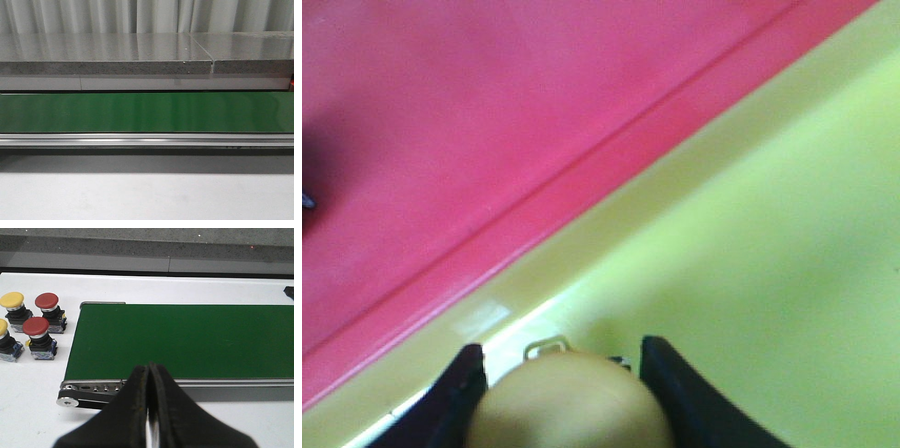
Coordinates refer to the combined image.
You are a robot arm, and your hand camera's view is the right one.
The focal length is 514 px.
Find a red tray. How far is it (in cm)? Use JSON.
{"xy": [436, 135], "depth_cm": 20.1}
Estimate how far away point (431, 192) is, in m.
0.198
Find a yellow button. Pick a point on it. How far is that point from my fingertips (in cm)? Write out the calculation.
Where the fingertips would meet: pixel (569, 381), depth ≈ 11.7 cm
Yellow button: pixel (569, 425), depth ≈ 9.1 cm
Ahead = object depth − fingertip depth = 9.1 − 11.7 = -2.6 cm
Right of the fingertips ≈ 0.0 cm
Down from the fingertips ≈ 0.1 cm
Distance = √(ahead² + right² + down²) = √((-2.6)² + 0.0² + 0.1²) = 2.6 cm
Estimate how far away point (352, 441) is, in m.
0.182
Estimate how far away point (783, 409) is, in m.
0.164
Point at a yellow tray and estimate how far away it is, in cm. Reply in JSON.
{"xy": [774, 263], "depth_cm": 17.2}
